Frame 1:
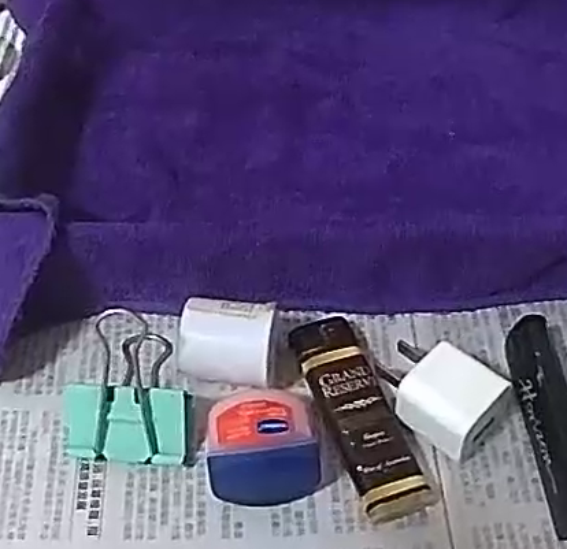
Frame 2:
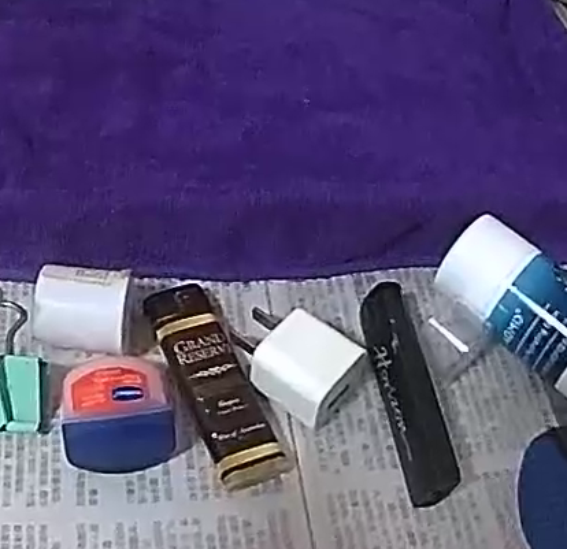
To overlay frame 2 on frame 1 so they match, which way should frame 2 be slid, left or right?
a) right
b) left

a

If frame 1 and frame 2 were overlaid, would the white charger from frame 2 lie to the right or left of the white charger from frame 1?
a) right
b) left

b

